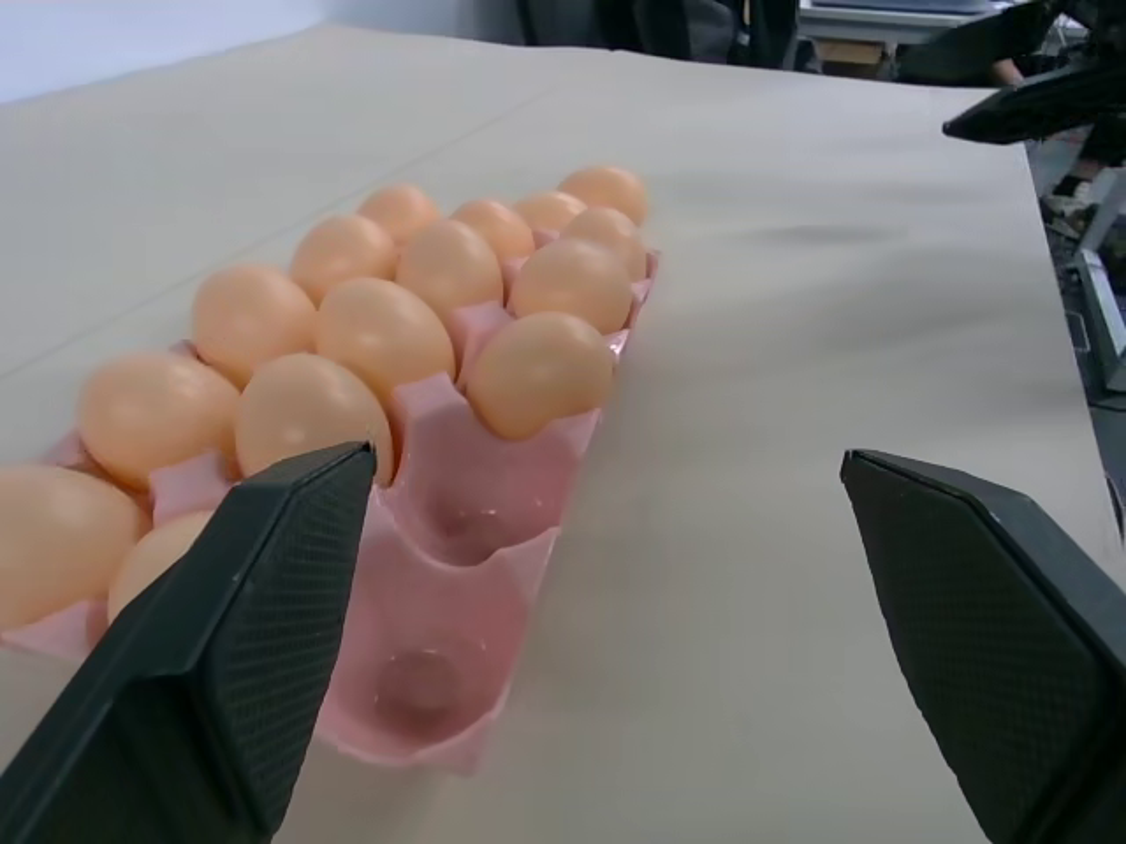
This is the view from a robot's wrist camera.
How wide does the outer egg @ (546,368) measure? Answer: 3.9 centimetres
